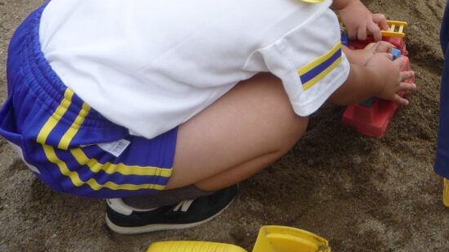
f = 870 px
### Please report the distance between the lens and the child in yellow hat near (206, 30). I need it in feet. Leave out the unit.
4

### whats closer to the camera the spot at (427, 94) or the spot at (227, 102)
spot at (227, 102)

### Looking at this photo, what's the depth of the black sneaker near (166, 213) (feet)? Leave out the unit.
4

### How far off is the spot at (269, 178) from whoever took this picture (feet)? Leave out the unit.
5

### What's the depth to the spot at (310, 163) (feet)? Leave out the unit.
5

